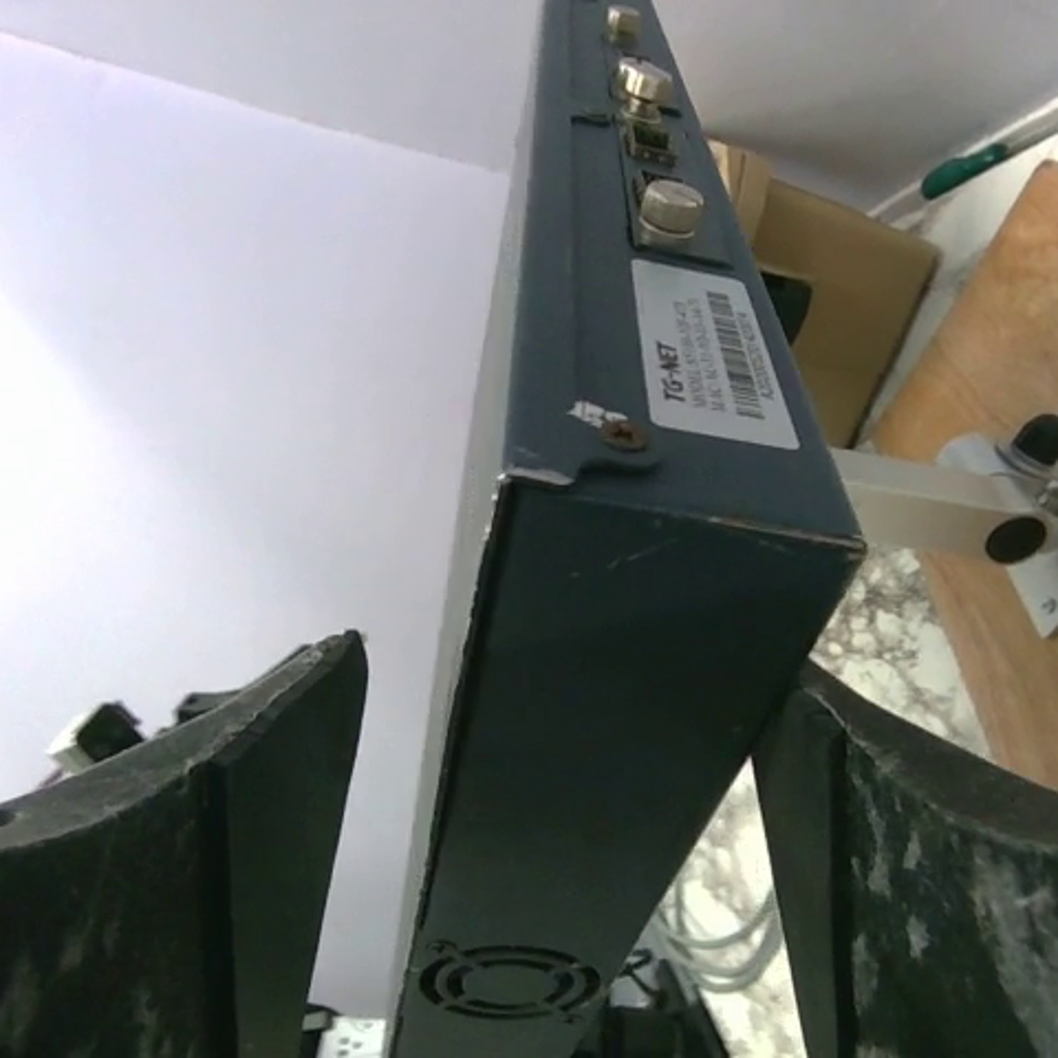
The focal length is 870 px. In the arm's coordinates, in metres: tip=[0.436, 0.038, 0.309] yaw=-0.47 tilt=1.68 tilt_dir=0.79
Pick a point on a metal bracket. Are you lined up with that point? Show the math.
Metal bracket: pixel (1056, 583)
Spot straight below the gripper: right of the image
Offset right in the image ≈ -0.067 m
Offset up in the image ≈ 0.241 m
Image right, in the arm's axes = (cos(yaw), sin(yaw)) = (cos(-0.47), sin(-0.47)) = (0.892, -0.453)
Image up, in the arm's axes = (-sin(yaw), cos(yaw)) = (0.453, 0.892)
Move = offset right × image right + offset up × image up = -0.067 × (0.892, -0.453) + 0.241 × (0.453, 0.892) = (0.049, 0.245) m
Goal = tip + move = (0.436, 0.038) + (0.049, 0.245) = (0.485, 0.283) m
Distance to move = √(0.049² + 0.245²) = 0.250 m
Lined up (within 0.02 m)? 0.250 ≥ 0.02, so no
